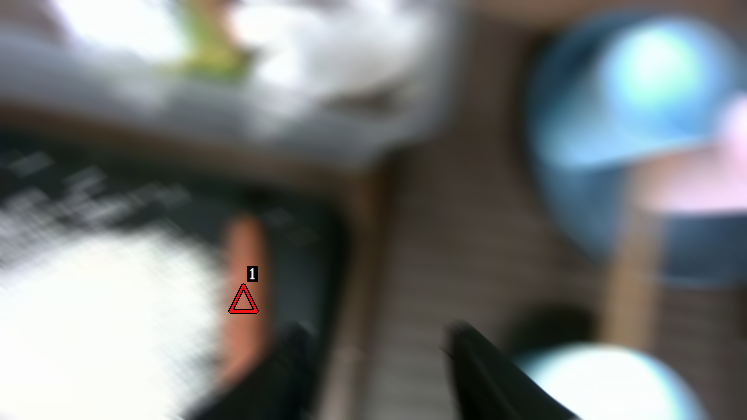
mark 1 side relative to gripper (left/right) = Left.
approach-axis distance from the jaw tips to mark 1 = 101 mm.
